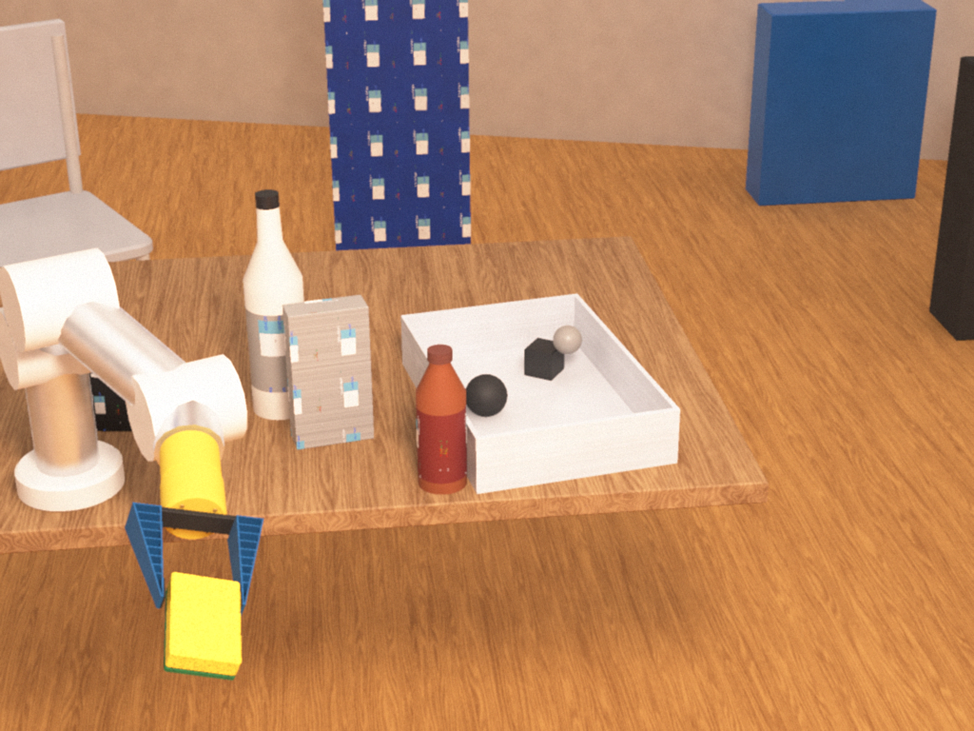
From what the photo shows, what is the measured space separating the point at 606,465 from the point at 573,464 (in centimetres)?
4.4

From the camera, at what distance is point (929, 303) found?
4.131 metres

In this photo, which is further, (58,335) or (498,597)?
(498,597)

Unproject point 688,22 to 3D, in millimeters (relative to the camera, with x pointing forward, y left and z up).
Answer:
(5176, -661, 1127)

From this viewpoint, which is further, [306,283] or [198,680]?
[198,680]

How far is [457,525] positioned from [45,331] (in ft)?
5.035

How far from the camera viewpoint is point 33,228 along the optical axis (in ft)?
11.056

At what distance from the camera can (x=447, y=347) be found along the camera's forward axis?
184.9 centimetres

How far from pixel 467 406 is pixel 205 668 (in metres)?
0.713

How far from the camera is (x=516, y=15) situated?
5281 mm

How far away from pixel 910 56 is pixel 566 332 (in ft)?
9.527

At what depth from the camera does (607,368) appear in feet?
7.071

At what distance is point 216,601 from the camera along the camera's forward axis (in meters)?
1.514

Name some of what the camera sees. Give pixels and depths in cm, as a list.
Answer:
- ball (567,339): 213.4 cm
- sponge (203,626): 148.3 cm

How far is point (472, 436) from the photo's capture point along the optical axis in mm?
1881

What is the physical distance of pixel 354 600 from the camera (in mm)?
2908

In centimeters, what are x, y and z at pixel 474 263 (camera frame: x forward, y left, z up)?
(256.9, 2.1, 16.7)

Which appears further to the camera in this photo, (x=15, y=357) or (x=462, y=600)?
(x=462, y=600)
